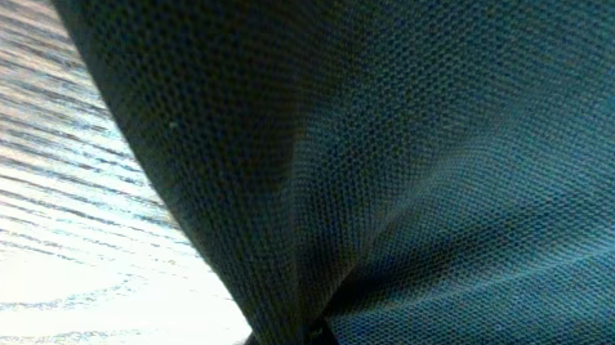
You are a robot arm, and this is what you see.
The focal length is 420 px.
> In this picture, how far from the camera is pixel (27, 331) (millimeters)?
about 93 millimeters
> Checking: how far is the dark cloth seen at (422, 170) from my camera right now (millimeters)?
about 74 millimeters
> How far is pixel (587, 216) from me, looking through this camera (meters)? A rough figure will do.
about 0.08 meters
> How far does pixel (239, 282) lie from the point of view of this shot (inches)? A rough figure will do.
about 3 inches
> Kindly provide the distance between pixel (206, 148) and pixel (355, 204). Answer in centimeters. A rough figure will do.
about 3 centimeters
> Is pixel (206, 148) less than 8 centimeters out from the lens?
yes
